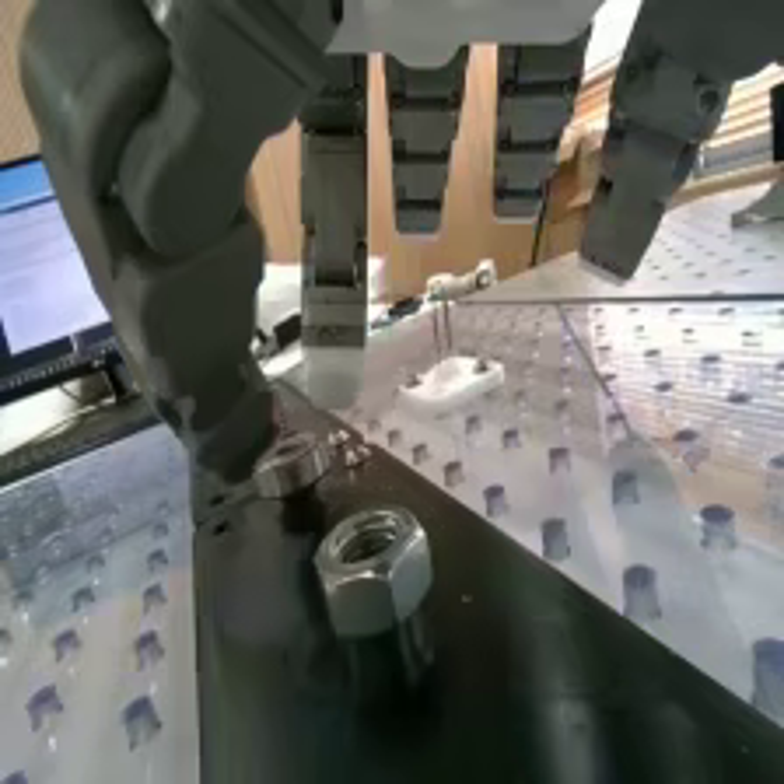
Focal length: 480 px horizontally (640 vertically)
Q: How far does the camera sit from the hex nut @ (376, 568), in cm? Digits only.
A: 7.6
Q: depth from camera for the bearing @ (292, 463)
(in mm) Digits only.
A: 135
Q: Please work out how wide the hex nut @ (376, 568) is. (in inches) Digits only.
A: 0.7
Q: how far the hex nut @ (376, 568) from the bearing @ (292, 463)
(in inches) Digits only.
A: 2.5
